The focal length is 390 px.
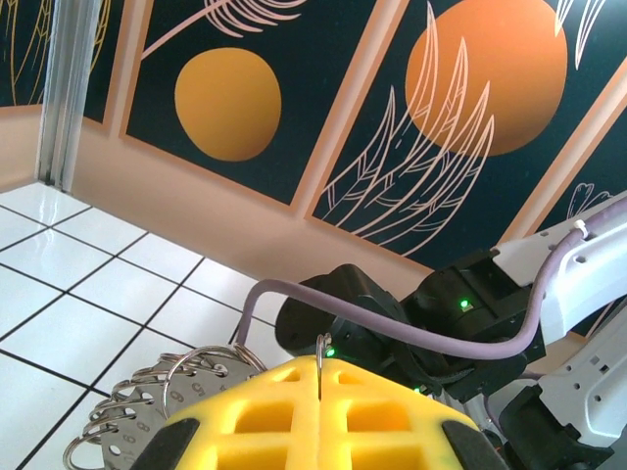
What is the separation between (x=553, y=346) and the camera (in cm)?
71.2

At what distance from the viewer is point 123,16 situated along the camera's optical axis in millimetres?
591

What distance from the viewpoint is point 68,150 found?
2.200ft

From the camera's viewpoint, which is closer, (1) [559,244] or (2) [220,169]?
(1) [559,244]

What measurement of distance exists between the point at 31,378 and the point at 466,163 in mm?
621

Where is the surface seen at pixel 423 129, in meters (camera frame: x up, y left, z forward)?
(0.168, -0.176, 0.605)

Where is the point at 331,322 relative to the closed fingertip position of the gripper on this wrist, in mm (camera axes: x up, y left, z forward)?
(-14, -10, 125)

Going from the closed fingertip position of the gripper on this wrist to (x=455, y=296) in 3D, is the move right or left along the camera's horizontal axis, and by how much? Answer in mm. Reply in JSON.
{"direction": "right", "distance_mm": 92}

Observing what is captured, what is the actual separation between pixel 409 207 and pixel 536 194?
0.664 feet

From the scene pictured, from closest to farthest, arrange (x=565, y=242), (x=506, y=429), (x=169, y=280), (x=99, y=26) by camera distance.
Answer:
(x=565, y=242)
(x=506, y=429)
(x=169, y=280)
(x=99, y=26)

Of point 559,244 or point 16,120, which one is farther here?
point 16,120

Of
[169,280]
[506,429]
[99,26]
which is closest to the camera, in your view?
[506,429]

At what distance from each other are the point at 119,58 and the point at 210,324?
17.79 inches

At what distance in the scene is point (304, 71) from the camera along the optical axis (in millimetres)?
593

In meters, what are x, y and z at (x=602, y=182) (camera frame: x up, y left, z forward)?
(0.086, -0.456, 0.603)

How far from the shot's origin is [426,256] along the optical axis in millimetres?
685

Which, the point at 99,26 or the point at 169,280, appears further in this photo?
the point at 99,26

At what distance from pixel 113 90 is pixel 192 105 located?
0.448 feet

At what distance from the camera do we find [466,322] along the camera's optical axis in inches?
9.26

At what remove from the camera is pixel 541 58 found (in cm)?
54.7

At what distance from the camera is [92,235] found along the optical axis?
0.56 m

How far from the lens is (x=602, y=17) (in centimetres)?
52.0

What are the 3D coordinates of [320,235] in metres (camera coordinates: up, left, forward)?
(0.003, -0.017, 0.693)

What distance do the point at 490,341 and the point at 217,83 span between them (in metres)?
0.55

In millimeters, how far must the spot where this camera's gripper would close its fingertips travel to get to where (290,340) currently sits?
144

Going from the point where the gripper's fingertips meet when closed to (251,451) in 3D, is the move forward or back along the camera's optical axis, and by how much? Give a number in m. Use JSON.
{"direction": "back", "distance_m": 0.035}

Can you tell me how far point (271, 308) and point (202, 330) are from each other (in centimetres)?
12.7
